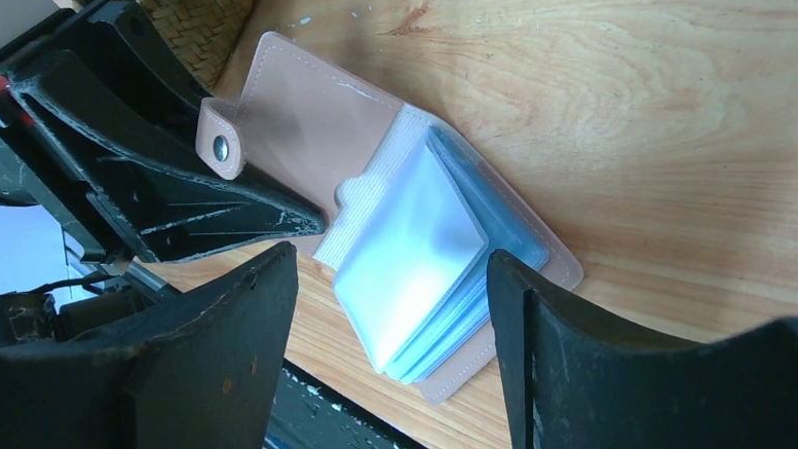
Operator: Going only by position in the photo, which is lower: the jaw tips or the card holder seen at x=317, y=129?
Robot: the jaw tips
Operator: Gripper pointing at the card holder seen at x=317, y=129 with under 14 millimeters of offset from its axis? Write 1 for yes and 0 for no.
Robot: 0
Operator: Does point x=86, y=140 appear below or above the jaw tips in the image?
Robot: above
